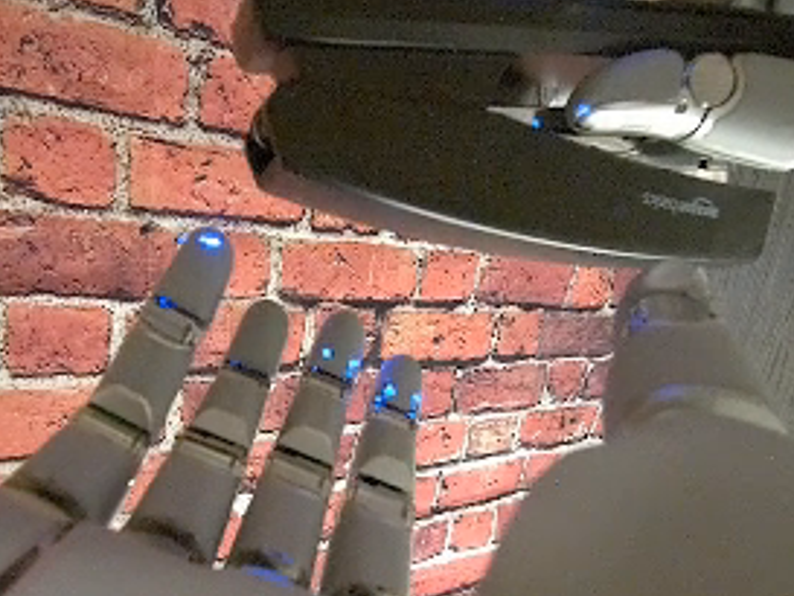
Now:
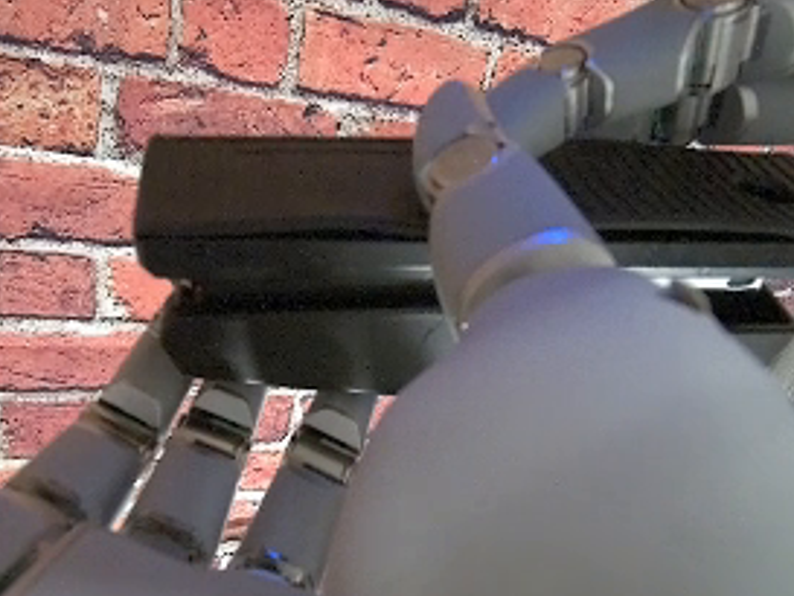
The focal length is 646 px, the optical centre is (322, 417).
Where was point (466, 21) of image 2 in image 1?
hidden
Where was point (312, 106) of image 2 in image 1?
[148, 223]
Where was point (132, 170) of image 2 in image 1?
out of view
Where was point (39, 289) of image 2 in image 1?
out of view
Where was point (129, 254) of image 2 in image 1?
out of view
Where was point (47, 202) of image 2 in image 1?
out of view
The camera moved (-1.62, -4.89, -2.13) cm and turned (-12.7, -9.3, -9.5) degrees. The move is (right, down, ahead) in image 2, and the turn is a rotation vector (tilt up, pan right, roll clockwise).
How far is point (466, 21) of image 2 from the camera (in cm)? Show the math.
Match in image 1: hidden, so can't triangulate
Depth ~ 56.5 cm
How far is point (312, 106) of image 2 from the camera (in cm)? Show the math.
Match in image 1: (148, 223)
Lens distortion: small, but non-square pixels can throw off triangulation
Depth ~ 55.6 cm
